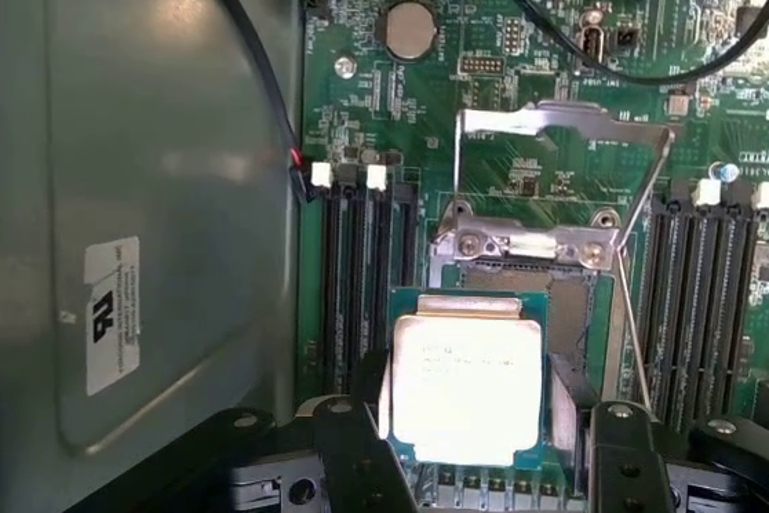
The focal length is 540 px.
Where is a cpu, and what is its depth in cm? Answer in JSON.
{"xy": [467, 375], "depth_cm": 13.8}
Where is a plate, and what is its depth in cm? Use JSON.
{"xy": [564, 122], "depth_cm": 15.2}
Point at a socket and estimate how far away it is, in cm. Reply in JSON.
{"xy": [572, 326], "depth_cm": 20.6}
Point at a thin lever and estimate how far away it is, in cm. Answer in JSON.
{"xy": [634, 334], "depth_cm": 18.7}
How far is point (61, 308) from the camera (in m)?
0.097
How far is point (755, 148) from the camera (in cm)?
19.6
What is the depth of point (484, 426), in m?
0.137
